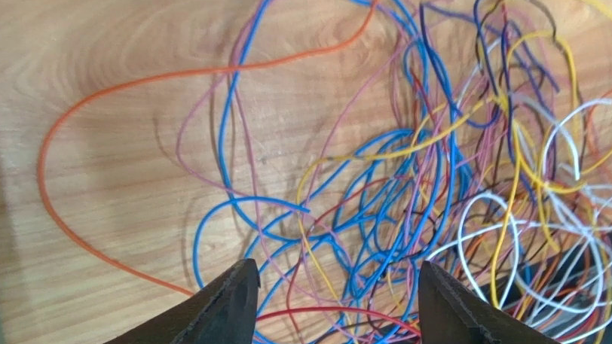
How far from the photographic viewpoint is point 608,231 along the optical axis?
0.369 m

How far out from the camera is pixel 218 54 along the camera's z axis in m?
0.227

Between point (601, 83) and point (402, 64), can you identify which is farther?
point (601, 83)

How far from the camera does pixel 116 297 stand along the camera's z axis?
22.4 cm

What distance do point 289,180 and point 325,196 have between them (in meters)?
0.023

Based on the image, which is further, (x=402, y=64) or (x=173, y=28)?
(x=402, y=64)

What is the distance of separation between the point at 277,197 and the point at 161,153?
60 mm

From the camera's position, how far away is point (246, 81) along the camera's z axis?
0.767ft

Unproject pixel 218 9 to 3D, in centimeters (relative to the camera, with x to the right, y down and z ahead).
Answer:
(-3.8, -7.1, 22.4)

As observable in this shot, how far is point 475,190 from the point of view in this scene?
0.987ft

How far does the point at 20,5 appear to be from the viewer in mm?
195

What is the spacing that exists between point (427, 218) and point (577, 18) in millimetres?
168

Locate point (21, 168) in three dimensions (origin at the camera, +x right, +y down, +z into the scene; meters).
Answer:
(-0.113, -0.001, 0.202)

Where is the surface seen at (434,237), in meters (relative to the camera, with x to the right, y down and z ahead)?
(0.077, 0.039, 0.286)

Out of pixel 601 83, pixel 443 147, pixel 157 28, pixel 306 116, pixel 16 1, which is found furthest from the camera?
pixel 601 83

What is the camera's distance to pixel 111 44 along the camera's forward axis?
0.687 ft

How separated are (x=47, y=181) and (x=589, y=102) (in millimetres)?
328

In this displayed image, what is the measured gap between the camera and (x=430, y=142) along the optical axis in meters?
0.274

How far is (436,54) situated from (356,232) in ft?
0.356

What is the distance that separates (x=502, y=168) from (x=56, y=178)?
0.250m

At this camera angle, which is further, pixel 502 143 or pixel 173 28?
pixel 502 143

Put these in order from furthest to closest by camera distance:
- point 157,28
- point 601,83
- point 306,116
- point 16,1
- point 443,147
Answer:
point 601,83 → point 443,147 → point 306,116 → point 157,28 → point 16,1

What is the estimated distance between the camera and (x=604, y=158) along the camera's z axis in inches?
13.73
